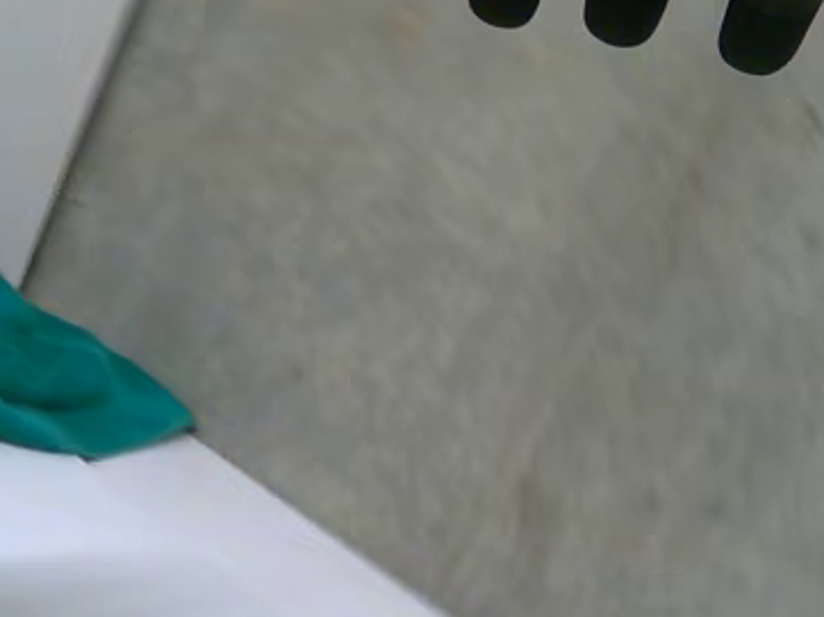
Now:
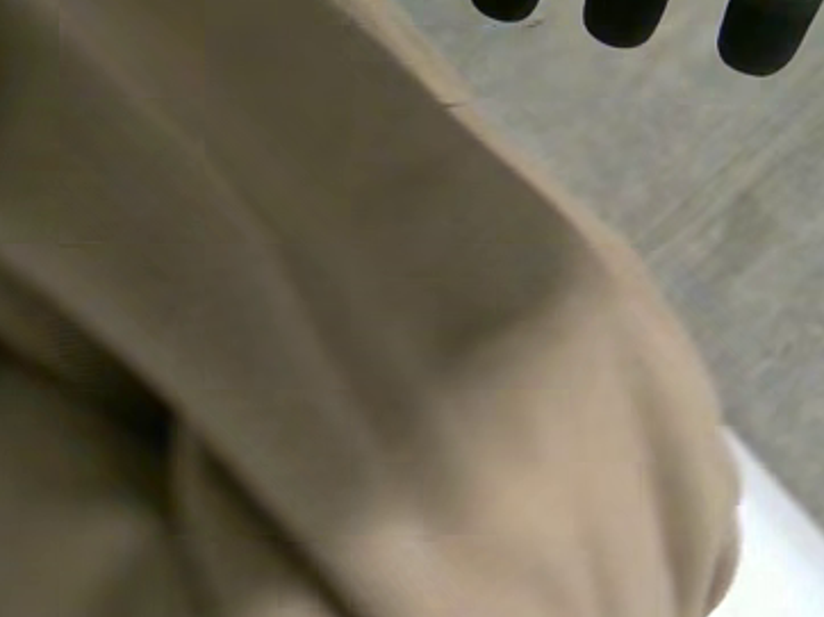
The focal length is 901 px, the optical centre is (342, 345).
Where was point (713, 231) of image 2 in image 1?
[512, 523]
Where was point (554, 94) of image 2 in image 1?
[335, 430]
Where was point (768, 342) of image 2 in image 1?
out of view
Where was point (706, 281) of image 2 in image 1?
[524, 573]
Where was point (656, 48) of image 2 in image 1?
[406, 366]
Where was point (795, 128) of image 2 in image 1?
[546, 408]
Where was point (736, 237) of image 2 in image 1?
[534, 524]
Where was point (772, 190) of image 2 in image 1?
[548, 470]
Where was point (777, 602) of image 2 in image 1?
out of view
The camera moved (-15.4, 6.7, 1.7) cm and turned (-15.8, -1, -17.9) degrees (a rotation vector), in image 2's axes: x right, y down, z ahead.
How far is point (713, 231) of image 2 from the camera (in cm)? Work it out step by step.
Same point in image 1: (512, 523)
Lens distortion: small
With the camera's turn undone = (512, 523) rotated by (15.8, 1, 17.9) degrees = (500, 321)
Parallax in x = 500 − 713 = -213 px
Pixels from centre = 500 − 342 = 158 px
Depth = (focal length × move right − pixels from centre × move ahead) ÷ parallax = (901 × (-15.4) − 158 × 1.7) ÷ (-213) = (-13875.4 − 268.6) ÷ (-213) = -14144 ÷ (-213) = 66.4 cm
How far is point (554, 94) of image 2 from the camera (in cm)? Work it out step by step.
Same point in image 1: (335, 430)
Lens distortion: small
With the camera's turn undone = (335, 430) rotated by (15.8, 1, 17.9) degrees = (364, 180)
Parallax in x = 364 − 554 = -190 px
Pixels from centre = 364 − 342 = 22 px
Depth = (focal length × move right − pixels from centre × move ahead) ÷ parallax = (901 × (-15.4) − 22 × 1.7) ÷ (-190) = (-13875.4 − 37.4) ÷ (-190) = -13912.8 ÷ (-190) = 73.2 cm
